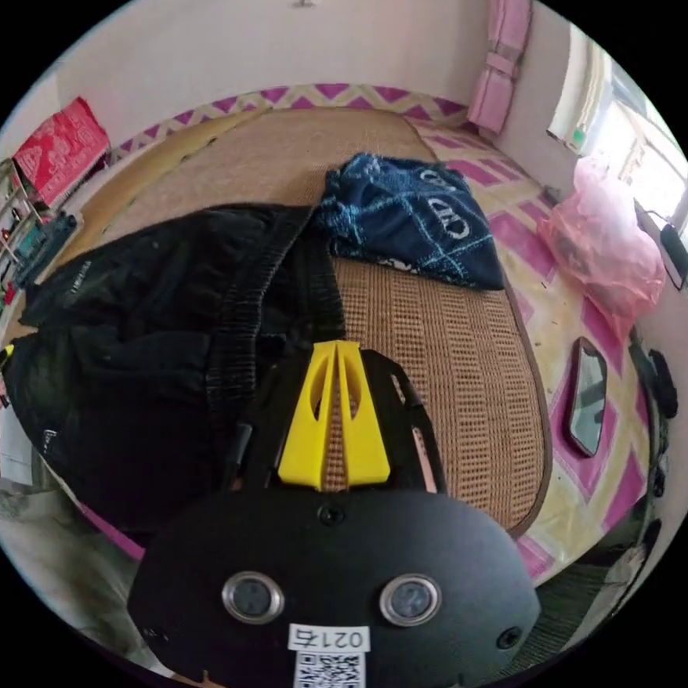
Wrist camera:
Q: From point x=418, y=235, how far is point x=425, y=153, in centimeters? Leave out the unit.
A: 62.6
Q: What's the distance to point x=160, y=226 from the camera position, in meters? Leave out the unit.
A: 0.368
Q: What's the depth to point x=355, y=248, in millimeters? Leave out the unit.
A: 339
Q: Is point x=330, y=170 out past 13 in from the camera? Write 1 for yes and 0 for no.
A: 1
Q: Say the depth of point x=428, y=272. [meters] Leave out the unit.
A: 0.339
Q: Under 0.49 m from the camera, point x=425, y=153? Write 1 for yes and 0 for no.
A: 0
